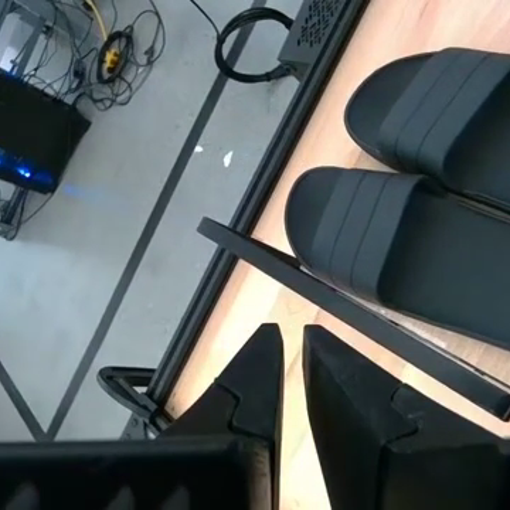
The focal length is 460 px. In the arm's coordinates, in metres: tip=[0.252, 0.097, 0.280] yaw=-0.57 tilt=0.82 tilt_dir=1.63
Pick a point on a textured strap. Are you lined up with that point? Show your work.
Textured strap: pixel (452, 85)
Spot straight below the gripper: (411, 364)
Gap right in the picture: about 0.029 m
Gap up in the picture: about 0.181 m
Picture right, in the arm's axes = (cos(yaw), sin(yaw)) = (cos(-0.57), sin(-0.57)) = (0.842, -0.540)
Picture up, in the arm's axes = (-sin(yaw), cos(yaw)) = (0.540, 0.842)
Move = gap right * picture right + gap up * picture up = 0.029 * (0.842, -0.540) + 0.181 * (0.540, 0.842) = (0.122, 0.137) m
New position = tip + move = (0.252, 0.097) + (0.122, 0.137) = (0.374, 0.234) m
Length of the move = sqrt(0.122^2 + 0.137^2) = 0.183 m
Lined up (within 0.02 m)? 0.183 >= 0.02, so no
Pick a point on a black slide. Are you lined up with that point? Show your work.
Black slide: pixel (462, 115)
Spot straight below the gripper: (411, 364)
Gap right in the picture: about 0.032 m
Gap up in the picture: about 0.154 m
Picture right, in the arm's axes = (cos(yaw), sin(yaw)) = (cos(-0.57), sin(-0.57)) = (0.842, -0.540)
Picture up, in the arm's axes = (-sin(yaw), cos(yaw)) = (0.540, 0.842)
Move = gap right * picture right + gap up * picture up = 0.032 * (0.842, -0.540) + 0.154 * (0.540, 0.842) = (0.110, 0.112) m
New position = tip + move = (0.252, 0.097) + (0.110, 0.112) = (0.362, 0.209) m
Length of the move = sqrt(0.110^2 + 0.112^2) = 0.157 m
Lined up (within 0.02 m)? 0.157 >= 0.02, so no
